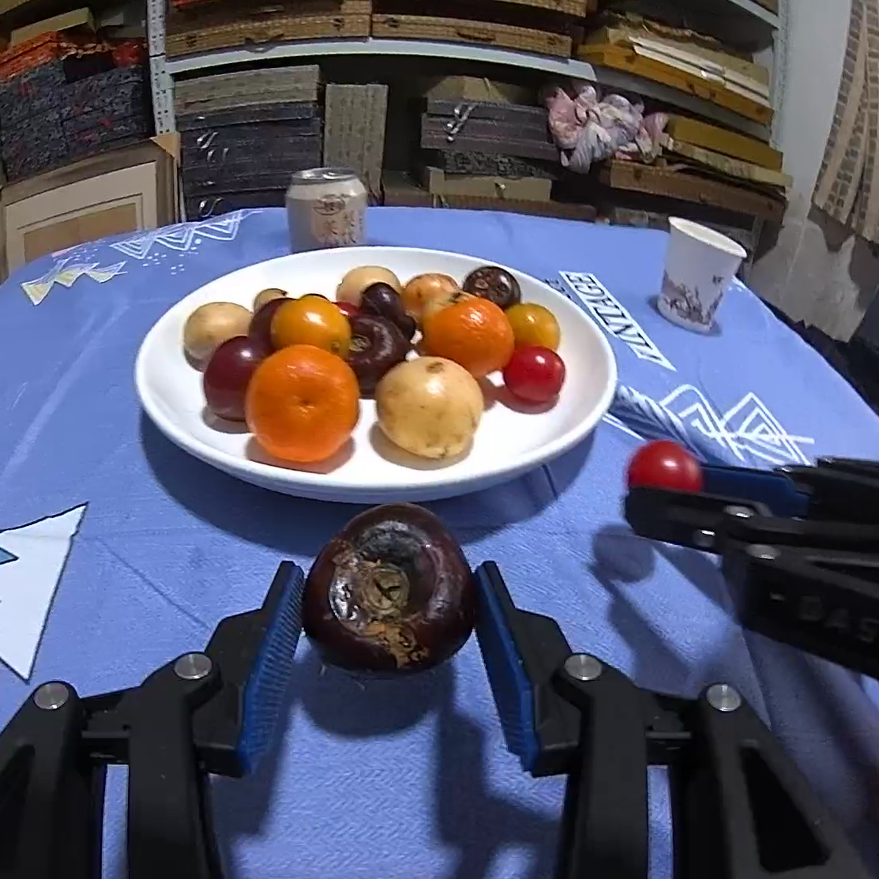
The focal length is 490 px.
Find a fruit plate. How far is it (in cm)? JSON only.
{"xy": [163, 364], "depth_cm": 23.7}
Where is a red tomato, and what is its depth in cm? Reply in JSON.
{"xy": [535, 371], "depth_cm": 22.7}
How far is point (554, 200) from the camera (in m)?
1.205
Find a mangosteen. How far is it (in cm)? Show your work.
Pixel: (386, 603)
Edge pixels: (304, 594), (472, 584)
Span in pixels = sqrt((472 - 304)**2 + (594 - 584)**2) = 168 px
Physical span ~ 4.1 cm
Depth = focal length * physical span / span in pixels = 490 * 4.1 / 168 = 12.0 cm
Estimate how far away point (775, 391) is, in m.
0.284
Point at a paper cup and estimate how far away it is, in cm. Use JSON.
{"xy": [702, 261], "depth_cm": 30.5}
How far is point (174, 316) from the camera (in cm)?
26.3
